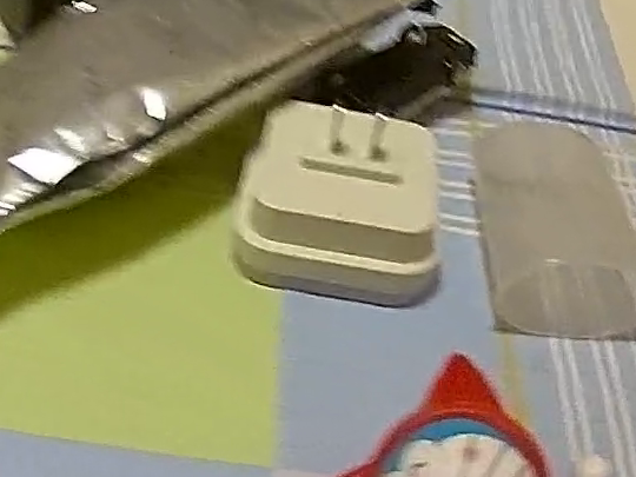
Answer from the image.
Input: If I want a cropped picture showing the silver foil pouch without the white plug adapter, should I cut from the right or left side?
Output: right
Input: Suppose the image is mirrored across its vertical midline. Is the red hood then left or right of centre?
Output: left
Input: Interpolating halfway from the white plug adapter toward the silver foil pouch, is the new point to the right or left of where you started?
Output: left
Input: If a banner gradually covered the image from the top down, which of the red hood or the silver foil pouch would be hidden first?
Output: the silver foil pouch
